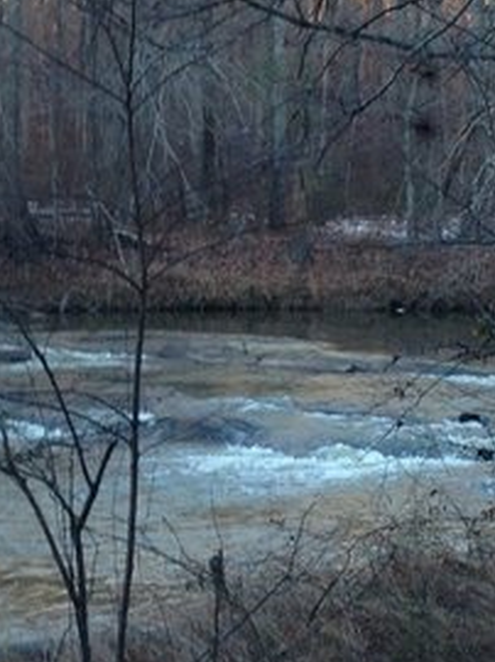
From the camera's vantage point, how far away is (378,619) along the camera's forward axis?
8.38m

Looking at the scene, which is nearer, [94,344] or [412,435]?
[412,435]

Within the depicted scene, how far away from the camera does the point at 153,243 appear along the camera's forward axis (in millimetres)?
7721

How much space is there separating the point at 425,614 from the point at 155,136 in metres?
2.46

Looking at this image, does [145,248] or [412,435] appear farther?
[412,435]

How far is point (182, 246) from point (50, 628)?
2930 millimetres

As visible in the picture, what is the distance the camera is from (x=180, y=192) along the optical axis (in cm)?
768

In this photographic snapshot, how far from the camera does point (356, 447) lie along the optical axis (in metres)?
18.3

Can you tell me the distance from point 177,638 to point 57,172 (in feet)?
19.2

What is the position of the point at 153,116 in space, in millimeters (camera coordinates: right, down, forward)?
(-456, -1035, 8964)

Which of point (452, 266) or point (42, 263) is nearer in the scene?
point (42, 263)

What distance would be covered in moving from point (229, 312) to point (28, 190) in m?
20.5

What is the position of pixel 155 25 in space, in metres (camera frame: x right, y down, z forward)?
(-0.39, -1.29, 7.88)

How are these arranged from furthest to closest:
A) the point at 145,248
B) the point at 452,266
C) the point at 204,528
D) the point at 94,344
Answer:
1. the point at 94,344
2. the point at 452,266
3. the point at 204,528
4. the point at 145,248

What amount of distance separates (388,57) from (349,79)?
141cm

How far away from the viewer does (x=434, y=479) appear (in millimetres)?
16272

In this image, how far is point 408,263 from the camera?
29.4 metres

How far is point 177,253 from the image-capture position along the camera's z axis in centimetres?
913

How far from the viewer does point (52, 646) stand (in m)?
9.84

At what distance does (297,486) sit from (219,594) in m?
9.36

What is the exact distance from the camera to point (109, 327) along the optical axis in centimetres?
2848

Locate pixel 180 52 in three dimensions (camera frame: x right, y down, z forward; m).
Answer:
(-0.29, -1.20, 8.01)

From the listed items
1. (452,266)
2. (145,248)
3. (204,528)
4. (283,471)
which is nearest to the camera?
(145,248)
